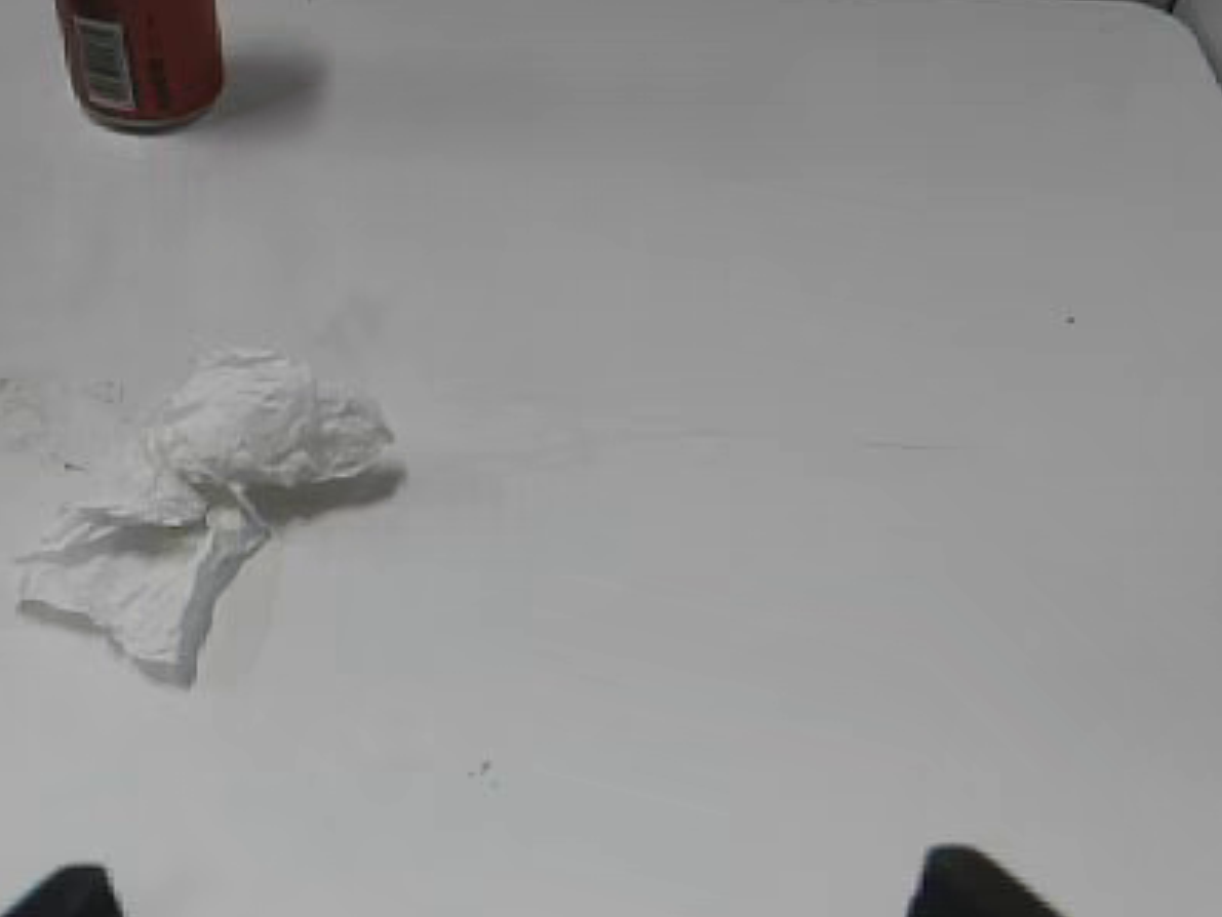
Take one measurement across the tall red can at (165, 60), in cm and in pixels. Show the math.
Physical size ≈ 5.2 cm
Edges: (66, 60), (223, 60)
Size in the image = 223 - 66 = 157 px
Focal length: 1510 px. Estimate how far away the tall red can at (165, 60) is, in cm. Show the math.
Distance = focal length × physical size / size in the image = 1510 × 5.2 / 157 = 50.0 cm
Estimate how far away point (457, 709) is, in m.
0.386
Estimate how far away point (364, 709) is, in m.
0.385
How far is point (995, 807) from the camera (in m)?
0.373
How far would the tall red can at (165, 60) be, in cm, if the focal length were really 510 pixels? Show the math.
Distance = focal length × physical size / size in the image = 510 × 5.2 / 157 = 16.9 cm
